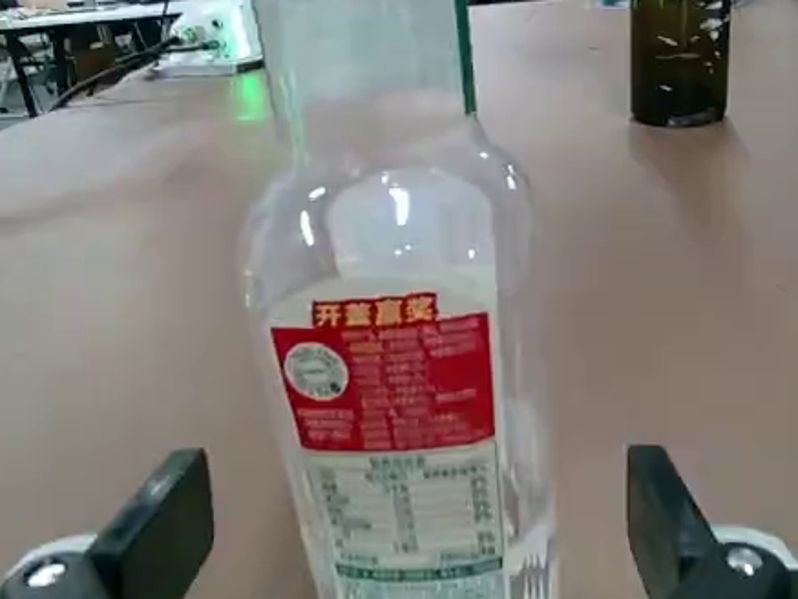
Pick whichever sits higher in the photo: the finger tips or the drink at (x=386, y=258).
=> the drink at (x=386, y=258)
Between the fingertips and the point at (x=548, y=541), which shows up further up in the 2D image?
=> the fingertips
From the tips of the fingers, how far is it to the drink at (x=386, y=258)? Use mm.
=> 53 millimetres
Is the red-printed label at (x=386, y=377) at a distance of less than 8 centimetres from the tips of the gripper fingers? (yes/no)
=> yes
